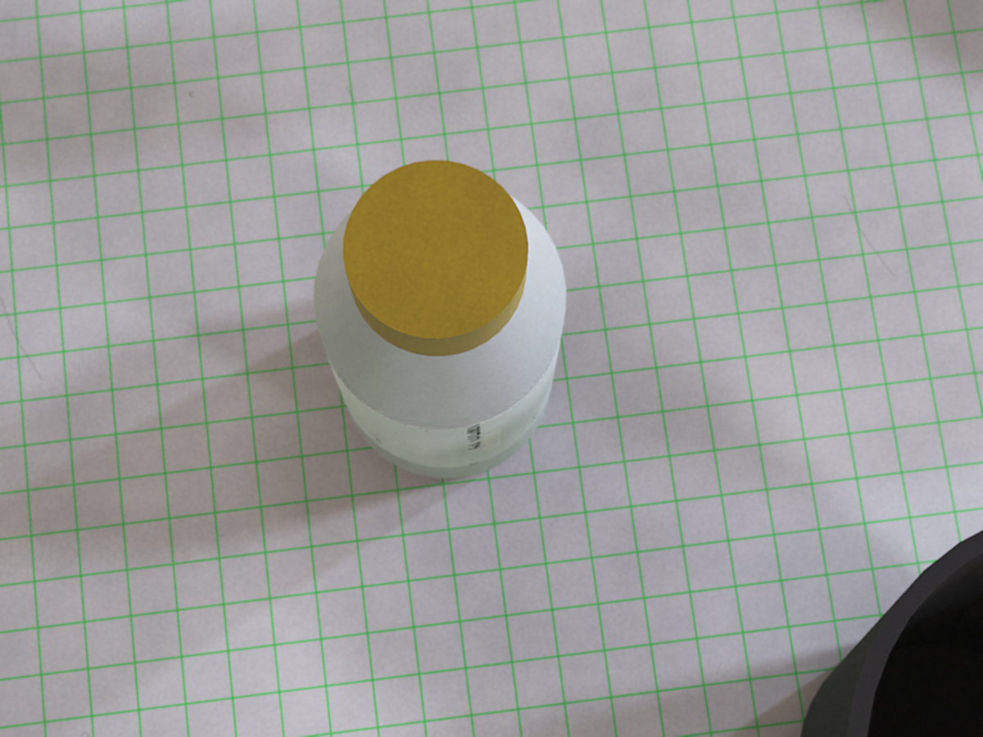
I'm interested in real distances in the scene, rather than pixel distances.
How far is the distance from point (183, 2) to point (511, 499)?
5.31 inches

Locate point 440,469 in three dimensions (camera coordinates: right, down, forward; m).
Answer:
(-0.011, 0.021, 0.367)

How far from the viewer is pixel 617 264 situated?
0.388 metres

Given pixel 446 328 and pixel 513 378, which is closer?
pixel 446 328

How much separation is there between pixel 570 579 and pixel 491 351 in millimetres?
88

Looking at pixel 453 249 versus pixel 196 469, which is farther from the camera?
pixel 196 469

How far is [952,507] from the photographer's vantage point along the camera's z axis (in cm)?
37.7

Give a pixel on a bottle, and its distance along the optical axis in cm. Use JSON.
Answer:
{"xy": [441, 318], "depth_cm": 28.4}

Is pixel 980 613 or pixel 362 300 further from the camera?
pixel 980 613

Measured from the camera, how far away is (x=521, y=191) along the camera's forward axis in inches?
15.42

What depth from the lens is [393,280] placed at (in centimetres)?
28.6

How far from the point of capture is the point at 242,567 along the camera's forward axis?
0.374 metres

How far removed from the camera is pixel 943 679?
1.199 feet

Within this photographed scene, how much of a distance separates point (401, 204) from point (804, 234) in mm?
131

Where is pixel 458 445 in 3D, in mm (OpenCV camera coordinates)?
(-6, 15, 338)

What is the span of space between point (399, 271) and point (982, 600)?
0.125m

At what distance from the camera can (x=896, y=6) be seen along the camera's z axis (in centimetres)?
40.1

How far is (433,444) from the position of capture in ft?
1.103
